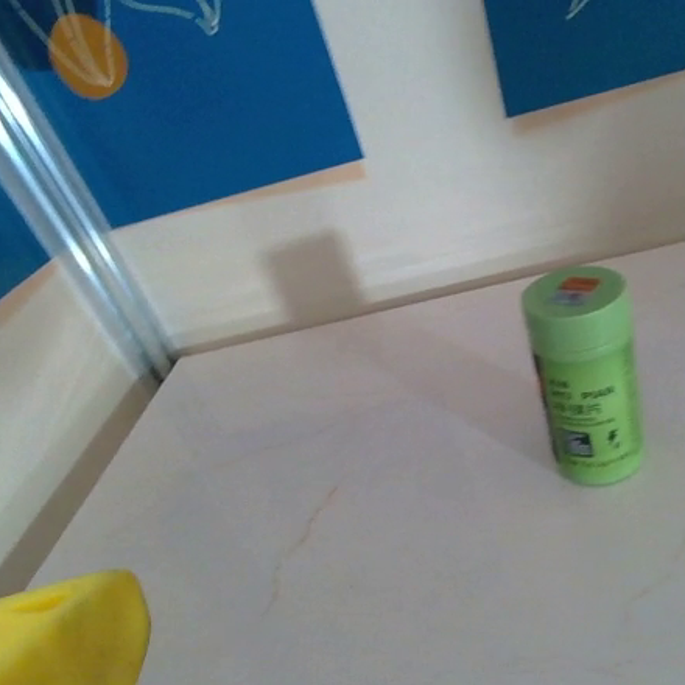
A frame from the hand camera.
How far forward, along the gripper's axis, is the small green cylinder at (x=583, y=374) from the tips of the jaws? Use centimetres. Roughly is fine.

19 centimetres

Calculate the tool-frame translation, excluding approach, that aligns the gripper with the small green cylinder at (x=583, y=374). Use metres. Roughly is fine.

right: 0.07 metres / down: 0.05 metres

